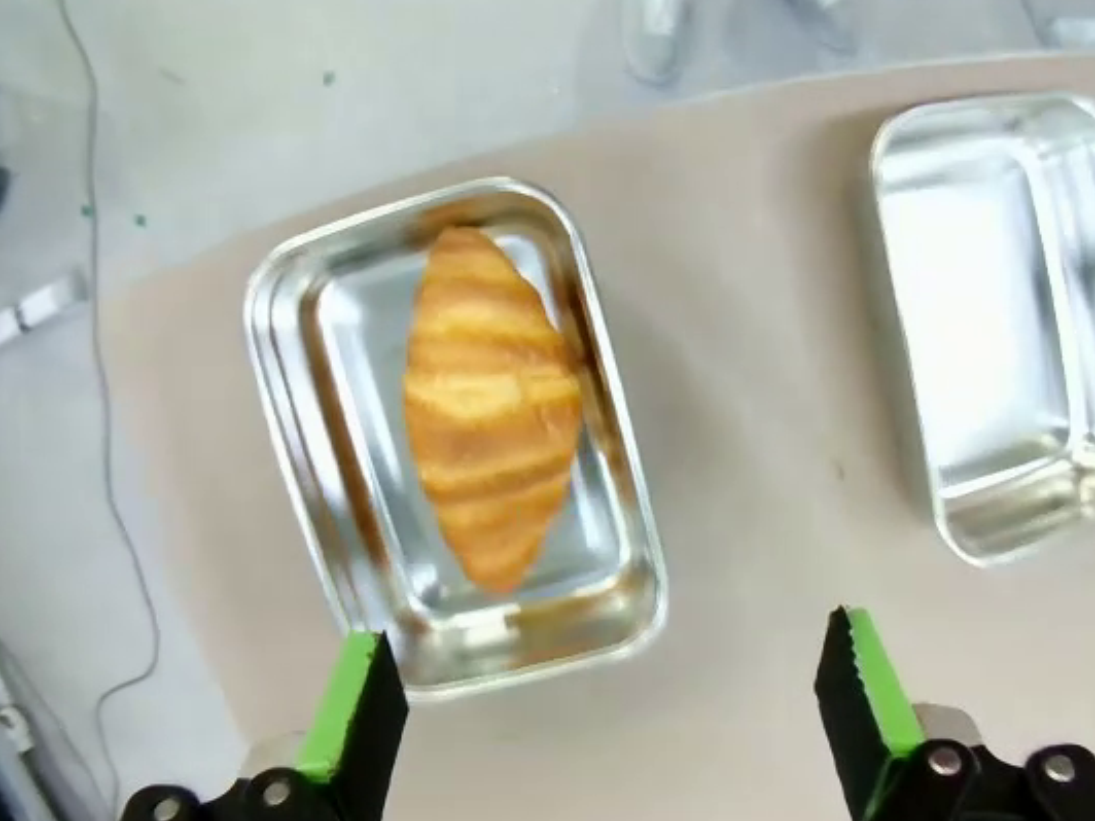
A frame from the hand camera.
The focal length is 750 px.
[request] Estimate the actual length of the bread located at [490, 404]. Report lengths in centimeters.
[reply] 12.9 cm
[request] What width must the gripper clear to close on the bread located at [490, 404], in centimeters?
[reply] 6.8 cm
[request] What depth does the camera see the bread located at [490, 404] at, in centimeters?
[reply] 26.9 cm
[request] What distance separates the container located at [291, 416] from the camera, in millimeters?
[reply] 276 mm
